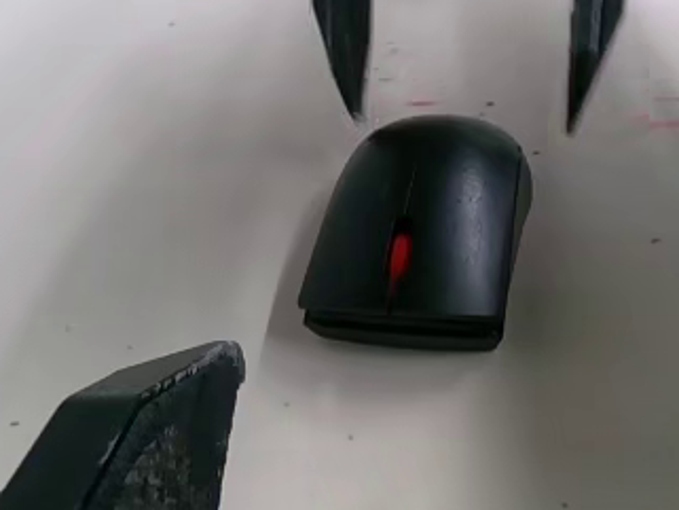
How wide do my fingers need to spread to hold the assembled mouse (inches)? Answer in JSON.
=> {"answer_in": 2.4}
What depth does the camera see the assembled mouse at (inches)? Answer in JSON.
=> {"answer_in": 9.4}
